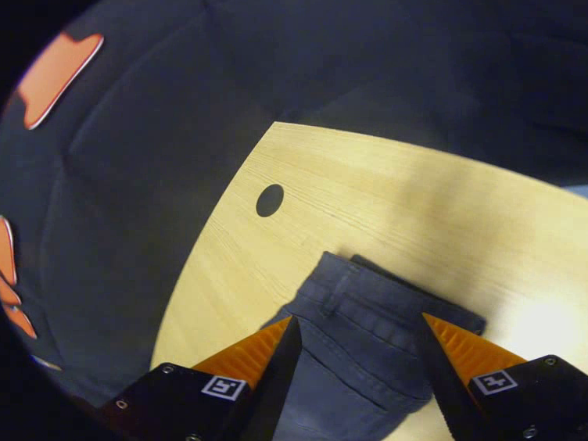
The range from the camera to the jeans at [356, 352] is 19.4 cm.
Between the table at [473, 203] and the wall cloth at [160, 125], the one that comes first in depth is the table.
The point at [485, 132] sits 55.2 cm from the camera.
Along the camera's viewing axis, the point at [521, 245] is 14.8 cm out.
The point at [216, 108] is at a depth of 44.3 cm.
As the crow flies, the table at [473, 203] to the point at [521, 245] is 6.7 cm.
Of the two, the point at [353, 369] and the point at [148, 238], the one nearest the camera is the point at [353, 369].
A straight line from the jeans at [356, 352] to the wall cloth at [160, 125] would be 49.8 cm long.
